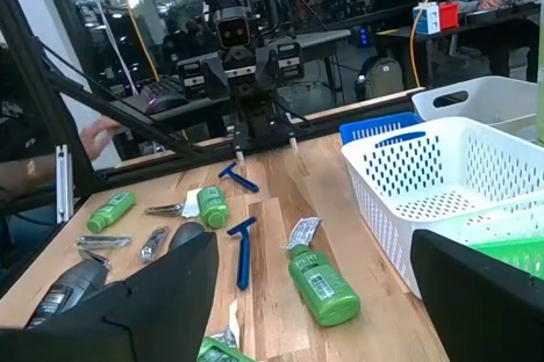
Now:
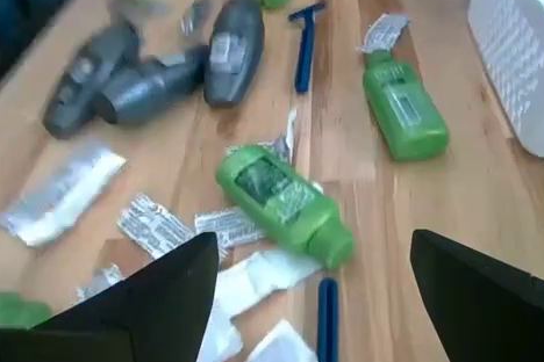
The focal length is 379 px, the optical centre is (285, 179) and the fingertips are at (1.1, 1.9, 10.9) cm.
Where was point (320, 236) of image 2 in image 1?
out of view
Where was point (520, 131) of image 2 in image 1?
[410, 286]
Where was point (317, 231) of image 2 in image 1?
out of view
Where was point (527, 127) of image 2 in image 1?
[411, 282]
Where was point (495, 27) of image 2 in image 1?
[372, 216]
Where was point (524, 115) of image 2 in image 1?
[406, 274]
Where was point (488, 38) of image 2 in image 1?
[372, 224]
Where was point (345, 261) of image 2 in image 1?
out of view
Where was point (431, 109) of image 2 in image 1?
[341, 282]
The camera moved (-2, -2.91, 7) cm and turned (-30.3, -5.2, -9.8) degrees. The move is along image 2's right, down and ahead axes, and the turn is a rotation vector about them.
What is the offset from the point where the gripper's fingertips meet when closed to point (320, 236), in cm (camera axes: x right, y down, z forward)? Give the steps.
In image 1: out of view, so can't triangulate
Depth ≈ 21.1 cm
Right of the camera = (x - centre x) × depth / focal length = (320 - 285) × 21.1 / 379 = 1.9 cm
Down from the camera = (y - centre y) × depth / focal length = (236 - 179) × 21.1 / 379 = 3.2 cm
From the fingertips = (right, down, depth) - fingertips = (1.9, 3.2, 21.1) - (1.1, 1.9, 10.9) = (0.8, 1.3, 10.2) cm
Between the fingers? no
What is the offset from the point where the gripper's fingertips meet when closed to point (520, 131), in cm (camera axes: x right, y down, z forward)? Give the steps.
In image 1: (410, 286)
Lens distortion: small
Corrected for the turn = (410, 286) rotated by (30.3, 5.2, 9.8) degrees = (444, 105)
Shift in x = 444 - 520 = -76 px
Pixels from centre = 444 - 285 = 159 px
Depth = (focal length × move right - pixels from centre × move ahead) / shift = (379 × (-2) - 159 × 7) / (-76) = (-758 - 1113) / (-76) = -1871 / (-76) = 24.6 cm
Right of the camera = (x - centre x) × depth / focal length = (520 - 285) × 24.6 / 379 = 15.3 cm
Down from the camera = (y - centre y) × depth / focal length = (131 - 179) × 24.6 / 379 = -3.1 cm
From the fingertips = (right, down, depth) - fingertips = (15.3, -3.1, 24.6) - (1.1, 1.9, 10.9) = (14.2, -5.0, 13.7) cm
Between the fingers? no
